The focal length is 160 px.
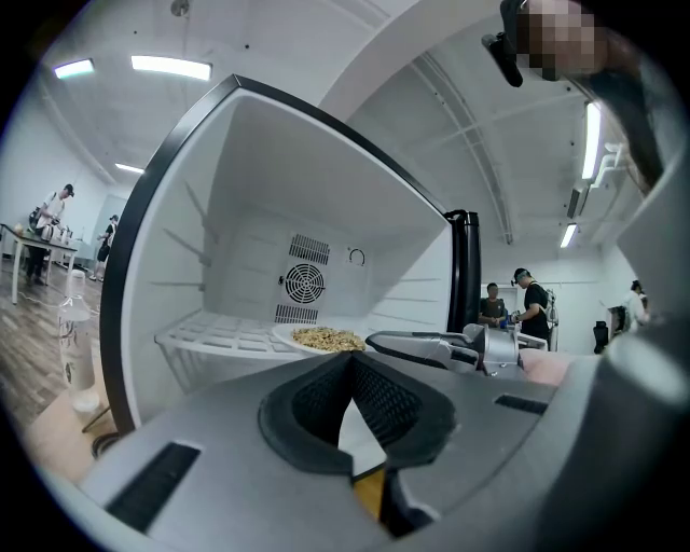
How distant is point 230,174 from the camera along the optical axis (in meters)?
0.162

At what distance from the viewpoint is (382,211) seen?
0.262 meters

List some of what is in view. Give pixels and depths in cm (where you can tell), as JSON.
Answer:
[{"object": "food", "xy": [330, 341], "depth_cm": 17.1}, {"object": "clear bottle", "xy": [74, 346]}, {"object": "white wire shelf", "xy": [212, 336]}, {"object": "fan grille", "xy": [304, 284], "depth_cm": 32.0}]

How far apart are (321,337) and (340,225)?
23.4 centimetres

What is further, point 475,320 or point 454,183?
point 454,183

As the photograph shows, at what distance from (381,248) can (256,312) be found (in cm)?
31.0

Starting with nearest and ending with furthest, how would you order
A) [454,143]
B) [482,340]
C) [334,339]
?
[482,340]
[334,339]
[454,143]

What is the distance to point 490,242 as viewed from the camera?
13.396 ft

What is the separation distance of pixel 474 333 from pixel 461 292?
130mm

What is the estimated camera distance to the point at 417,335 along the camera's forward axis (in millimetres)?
144

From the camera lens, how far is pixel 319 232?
34.4cm

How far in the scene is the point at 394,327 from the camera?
0.324 meters

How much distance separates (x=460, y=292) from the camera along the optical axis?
9.58 inches

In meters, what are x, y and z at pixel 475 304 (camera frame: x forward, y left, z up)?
(0.227, -0.215, -0.050)

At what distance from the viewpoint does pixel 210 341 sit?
0.391 feet

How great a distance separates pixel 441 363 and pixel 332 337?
114 millimetres

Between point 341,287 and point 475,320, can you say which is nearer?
point 475,320

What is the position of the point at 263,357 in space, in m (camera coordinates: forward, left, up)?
(0.127, 0.074, -0.074)
